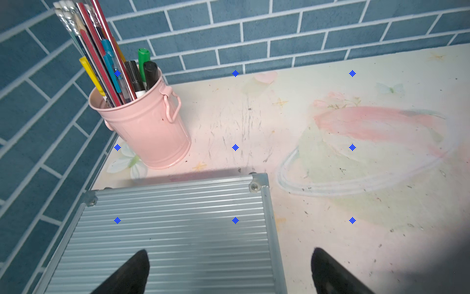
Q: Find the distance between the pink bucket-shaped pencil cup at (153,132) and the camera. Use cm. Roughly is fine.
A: 22 centimetres
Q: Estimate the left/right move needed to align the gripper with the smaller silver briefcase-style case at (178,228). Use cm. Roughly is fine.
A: 5 centimetres left
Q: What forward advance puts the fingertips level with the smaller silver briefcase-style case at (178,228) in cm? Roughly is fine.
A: 5 centimetres
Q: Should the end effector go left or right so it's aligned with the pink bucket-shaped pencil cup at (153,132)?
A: left
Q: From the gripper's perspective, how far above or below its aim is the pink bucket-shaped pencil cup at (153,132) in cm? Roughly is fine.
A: 1 centimetre up
